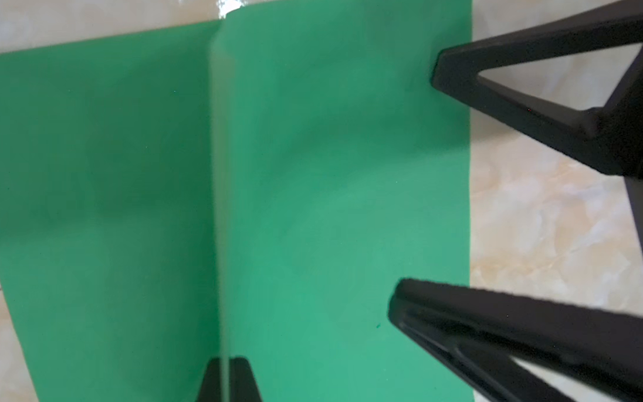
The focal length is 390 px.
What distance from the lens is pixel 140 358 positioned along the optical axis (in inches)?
5.86

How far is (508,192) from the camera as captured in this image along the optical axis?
202 millimetres

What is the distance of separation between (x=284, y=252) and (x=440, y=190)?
0.236 feet

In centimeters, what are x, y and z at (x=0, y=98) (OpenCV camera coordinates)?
(-9.9, -2.9, 10.1)

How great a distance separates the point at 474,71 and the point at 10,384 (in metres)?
0.203

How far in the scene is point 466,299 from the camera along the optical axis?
87 millimetres

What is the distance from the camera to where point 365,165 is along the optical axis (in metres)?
0.165

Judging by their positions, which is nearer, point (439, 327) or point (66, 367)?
point (439, 327)

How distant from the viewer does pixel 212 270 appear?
150 mm

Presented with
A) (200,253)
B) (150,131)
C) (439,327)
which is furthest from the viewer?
(200,253)

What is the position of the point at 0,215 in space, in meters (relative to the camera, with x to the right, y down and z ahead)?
(-0.106, 0.005, 0.111)

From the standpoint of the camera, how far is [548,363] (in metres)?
0.082

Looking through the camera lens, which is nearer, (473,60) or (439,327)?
(439,327)

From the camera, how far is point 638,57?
14.4cm

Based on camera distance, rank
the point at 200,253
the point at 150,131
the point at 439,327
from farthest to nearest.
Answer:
the point at 200,253
the point at 150,131
the point at 439,327

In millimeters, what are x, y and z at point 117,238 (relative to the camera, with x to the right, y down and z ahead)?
(-73, 13, 130)

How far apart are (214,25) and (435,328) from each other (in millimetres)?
103

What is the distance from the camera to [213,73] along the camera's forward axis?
0.128 m

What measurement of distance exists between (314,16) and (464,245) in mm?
120

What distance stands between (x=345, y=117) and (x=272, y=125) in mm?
29

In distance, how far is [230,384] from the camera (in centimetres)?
8.4

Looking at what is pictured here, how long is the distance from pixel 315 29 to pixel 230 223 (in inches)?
2.88
